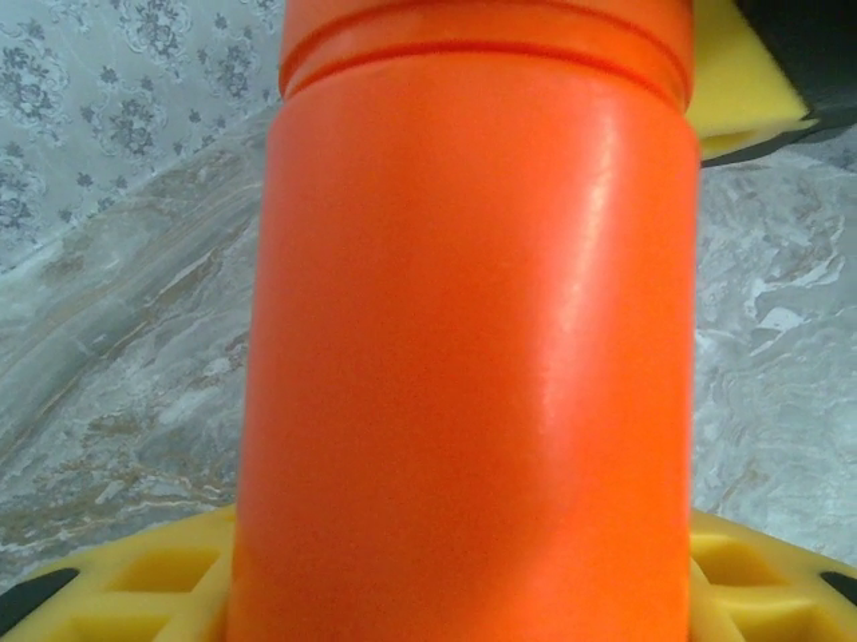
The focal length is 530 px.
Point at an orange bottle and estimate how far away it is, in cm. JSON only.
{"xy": [469, 335], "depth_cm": 4.8}
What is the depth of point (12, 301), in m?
0.376
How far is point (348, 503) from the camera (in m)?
0.049
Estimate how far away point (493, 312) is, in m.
0.048
